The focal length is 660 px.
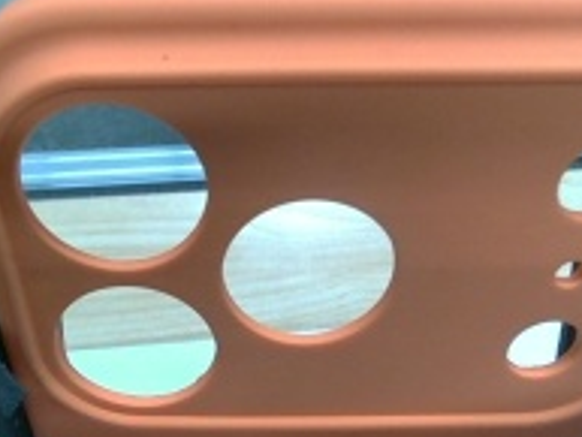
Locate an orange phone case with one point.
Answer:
(360, 357)

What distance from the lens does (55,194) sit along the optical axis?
1210mm

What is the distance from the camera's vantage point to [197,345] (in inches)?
10.75

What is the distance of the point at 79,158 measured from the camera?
127.0 centimetres

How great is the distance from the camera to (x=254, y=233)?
34.4 cm

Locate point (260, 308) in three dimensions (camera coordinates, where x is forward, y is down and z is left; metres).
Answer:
(0.313, 0.044, 0.015)

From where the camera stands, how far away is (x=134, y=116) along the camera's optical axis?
54.02 inches

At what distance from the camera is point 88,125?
1340 mm

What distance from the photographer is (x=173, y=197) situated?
35.3 centimetres

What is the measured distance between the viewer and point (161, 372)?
262 millimetres

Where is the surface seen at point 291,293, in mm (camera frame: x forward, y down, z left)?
(322, 37, 1)
